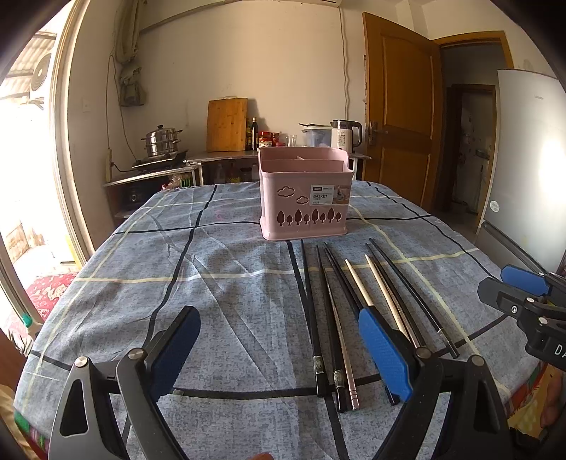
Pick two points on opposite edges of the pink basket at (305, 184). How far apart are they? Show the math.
Real size ~ 14.3 cm
Edges: (260, 194), (350, 192)
Size in the image = sqrt((350 - 260)**2 + (194 - 192)**2) = 90 px
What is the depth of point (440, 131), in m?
1.28
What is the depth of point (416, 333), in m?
0.18
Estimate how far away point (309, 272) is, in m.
0.27
